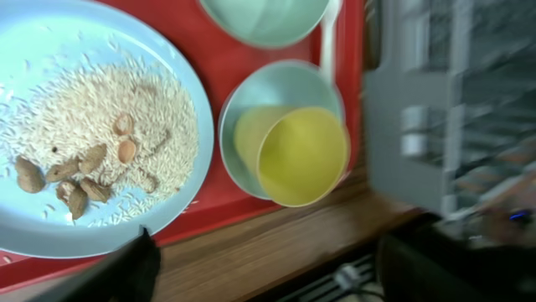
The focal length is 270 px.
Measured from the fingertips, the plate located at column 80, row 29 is 19.0cm away.
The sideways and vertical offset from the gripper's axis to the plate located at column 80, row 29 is 12.5cm left and 6.6cm up.
